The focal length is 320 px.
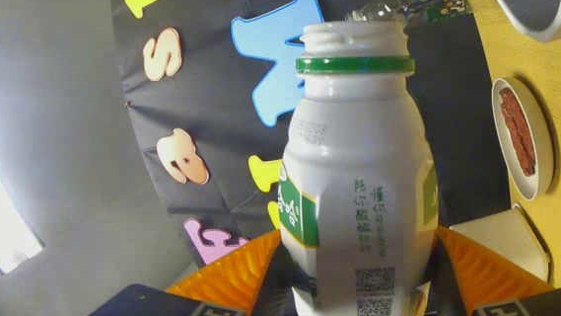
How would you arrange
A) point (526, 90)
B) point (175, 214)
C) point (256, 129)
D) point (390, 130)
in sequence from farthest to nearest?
point (175, 214)
point (256, 129)
point (526, 90)
point (390, 130)

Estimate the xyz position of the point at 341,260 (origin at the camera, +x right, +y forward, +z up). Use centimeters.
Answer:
(1.8, 10.0, -3.9)

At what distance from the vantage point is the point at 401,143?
0.297ft

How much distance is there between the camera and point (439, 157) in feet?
2.341

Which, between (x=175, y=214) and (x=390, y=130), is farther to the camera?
(x=175, y=214)

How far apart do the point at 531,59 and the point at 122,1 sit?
1366mm

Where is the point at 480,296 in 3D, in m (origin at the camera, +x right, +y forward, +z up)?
(0.054, 0.075, -0.051)

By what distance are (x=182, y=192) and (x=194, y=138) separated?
0.931ft

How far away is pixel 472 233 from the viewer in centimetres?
42.9

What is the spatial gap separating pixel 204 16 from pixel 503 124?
2.908ft

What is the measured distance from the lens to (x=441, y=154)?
70.9 centimetres

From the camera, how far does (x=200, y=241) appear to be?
1303mm

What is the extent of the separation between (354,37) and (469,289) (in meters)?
0.096

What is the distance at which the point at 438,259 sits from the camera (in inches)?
4.24

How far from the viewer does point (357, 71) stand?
8.8 centimetres

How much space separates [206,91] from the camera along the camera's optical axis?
3.269ft

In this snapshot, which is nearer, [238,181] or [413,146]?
[413,146]
